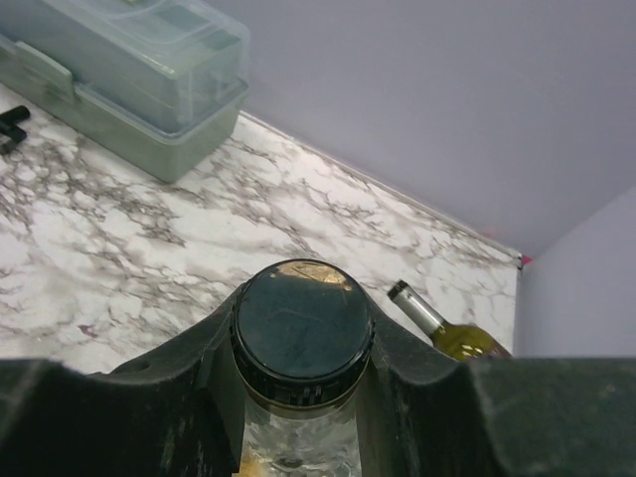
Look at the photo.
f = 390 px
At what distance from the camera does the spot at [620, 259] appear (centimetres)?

58.8

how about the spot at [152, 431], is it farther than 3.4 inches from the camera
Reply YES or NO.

NO.

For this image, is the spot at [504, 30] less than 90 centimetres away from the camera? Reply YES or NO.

YES.

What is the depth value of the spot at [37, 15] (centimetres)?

50.8

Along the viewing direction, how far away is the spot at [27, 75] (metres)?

0.578

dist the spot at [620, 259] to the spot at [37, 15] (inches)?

35.3

